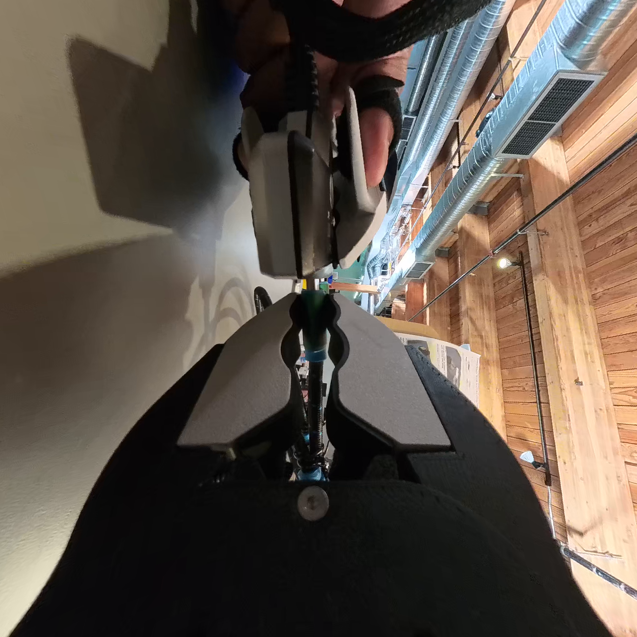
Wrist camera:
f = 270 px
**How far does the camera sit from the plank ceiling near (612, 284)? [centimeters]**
212.1 cm

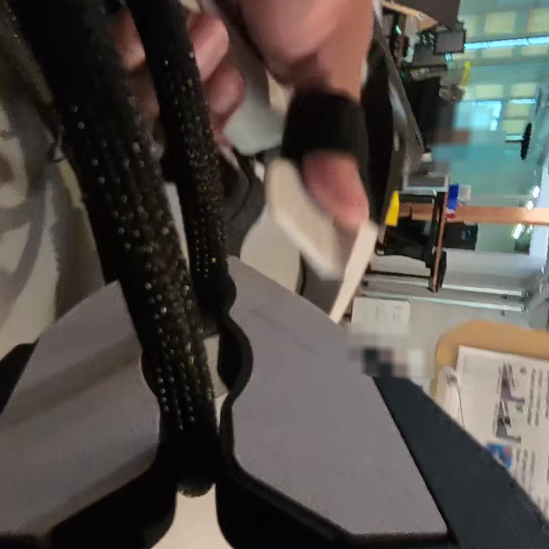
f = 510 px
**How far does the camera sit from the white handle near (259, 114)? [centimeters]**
20.6 cm

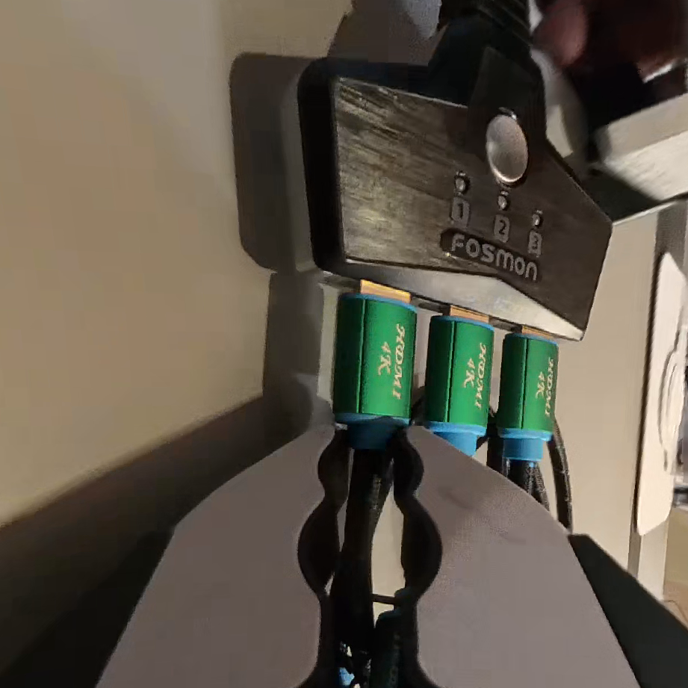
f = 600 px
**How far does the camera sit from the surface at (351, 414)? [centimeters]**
12.6 cm

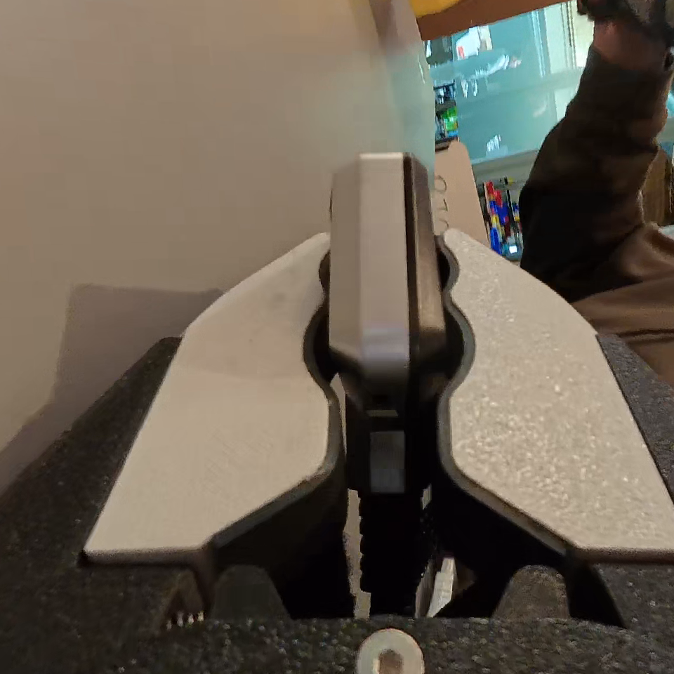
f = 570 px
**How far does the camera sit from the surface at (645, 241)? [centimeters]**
52.9 cm

